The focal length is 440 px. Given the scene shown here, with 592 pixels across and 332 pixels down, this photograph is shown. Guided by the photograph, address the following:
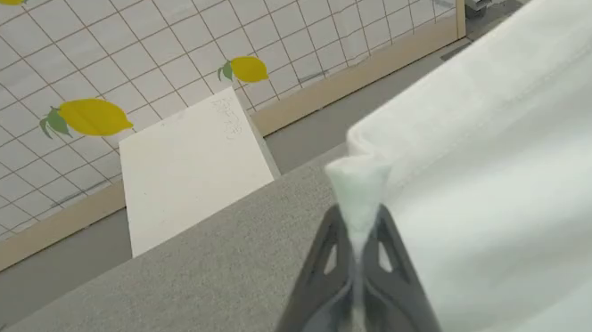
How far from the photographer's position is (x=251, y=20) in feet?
2.390

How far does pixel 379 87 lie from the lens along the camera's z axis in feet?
2.894

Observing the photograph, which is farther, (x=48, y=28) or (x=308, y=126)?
(x=308, y=126)

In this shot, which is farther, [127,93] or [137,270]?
[127,93]

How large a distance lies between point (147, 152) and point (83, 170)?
0.458ft

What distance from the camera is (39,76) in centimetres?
67.6

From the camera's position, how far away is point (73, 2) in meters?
0.626

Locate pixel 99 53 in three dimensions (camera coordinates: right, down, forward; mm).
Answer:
(-289, -165, 682)

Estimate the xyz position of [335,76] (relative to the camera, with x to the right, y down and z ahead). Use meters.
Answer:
(0.075, -0.174, 0.853)

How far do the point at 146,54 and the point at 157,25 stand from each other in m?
0.051

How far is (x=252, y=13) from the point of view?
720mm

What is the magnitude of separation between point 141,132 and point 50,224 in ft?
0.856

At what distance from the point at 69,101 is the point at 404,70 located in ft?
1.970

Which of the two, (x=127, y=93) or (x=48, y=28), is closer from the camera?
(x=48, y=28)

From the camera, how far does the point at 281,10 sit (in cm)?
73.1

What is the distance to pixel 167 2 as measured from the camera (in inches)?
26.29

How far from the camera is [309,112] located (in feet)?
2.918

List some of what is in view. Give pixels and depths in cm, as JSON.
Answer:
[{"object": "lemon-patterned grid panel", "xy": [43, 16], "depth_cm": 62.4}]
